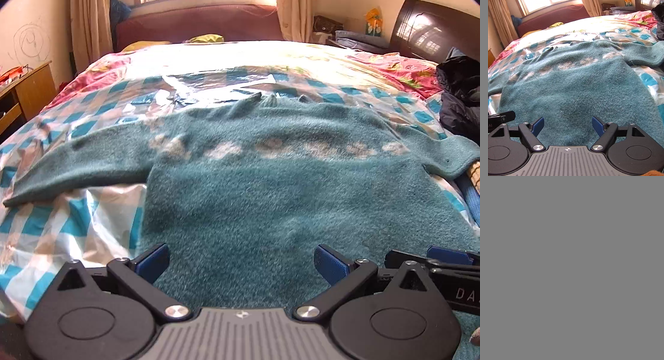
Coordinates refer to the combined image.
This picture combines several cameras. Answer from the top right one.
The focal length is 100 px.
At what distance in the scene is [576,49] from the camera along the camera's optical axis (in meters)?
0.388

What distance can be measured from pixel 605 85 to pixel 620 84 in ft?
0.114

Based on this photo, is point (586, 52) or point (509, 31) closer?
point (586, 52)

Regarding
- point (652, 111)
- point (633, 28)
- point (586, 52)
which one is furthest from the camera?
point (633, 28)

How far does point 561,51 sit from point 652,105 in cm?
36.5

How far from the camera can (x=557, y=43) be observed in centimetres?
51.5

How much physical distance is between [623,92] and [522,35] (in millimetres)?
2515

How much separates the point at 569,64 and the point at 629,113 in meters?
0.246

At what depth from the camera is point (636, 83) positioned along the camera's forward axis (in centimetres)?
18.0

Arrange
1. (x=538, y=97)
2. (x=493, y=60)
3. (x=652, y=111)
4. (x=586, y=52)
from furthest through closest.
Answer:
(x=493, y=60)
(x=586, y=52)
(x=538, y=97)
(x=652, y=111)

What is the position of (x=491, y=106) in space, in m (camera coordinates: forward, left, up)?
(0.280, 0.315, -0.065)

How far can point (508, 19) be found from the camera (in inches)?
60.26

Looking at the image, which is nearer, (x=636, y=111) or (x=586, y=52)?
(x=636, y=111)

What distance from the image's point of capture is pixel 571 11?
1643 mm

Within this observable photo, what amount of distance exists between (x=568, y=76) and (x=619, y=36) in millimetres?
365

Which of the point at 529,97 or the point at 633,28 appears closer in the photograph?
the point at 529,97

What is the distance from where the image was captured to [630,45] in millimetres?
335

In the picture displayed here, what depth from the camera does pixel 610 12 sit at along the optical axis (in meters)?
1.369

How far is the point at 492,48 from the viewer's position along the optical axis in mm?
1598

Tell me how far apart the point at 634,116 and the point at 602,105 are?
0.224 ft

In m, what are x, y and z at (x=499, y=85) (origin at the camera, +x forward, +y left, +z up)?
(0.350, 0.329, 0.016)

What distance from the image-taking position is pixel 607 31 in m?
0.549

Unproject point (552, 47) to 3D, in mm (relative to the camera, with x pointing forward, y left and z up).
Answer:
(450, 108, 196)
